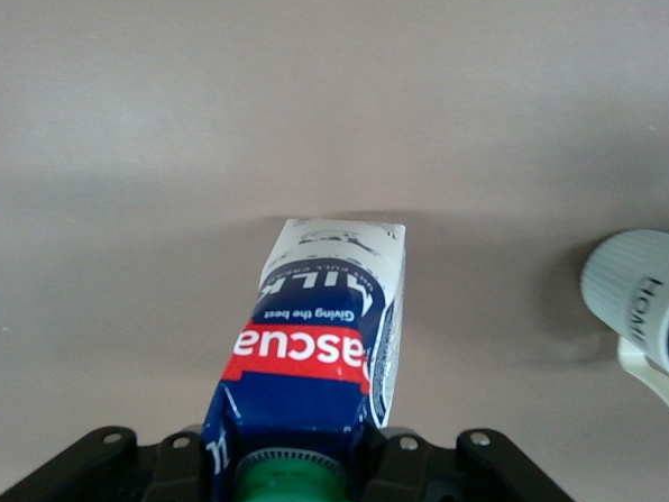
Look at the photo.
the spot at (x=561, y=471) observed depth: 14.7 in
depth of the spot at (x=277, y=222): 13.2 in
the spot at (x=466, y=142) → the spot at (x=81, y=61) length: 11.3 in
measured depth of the spot at (x=81, y=61): 12.5 in
distance camera to the spot at (x=555, y=116): 12.1 in
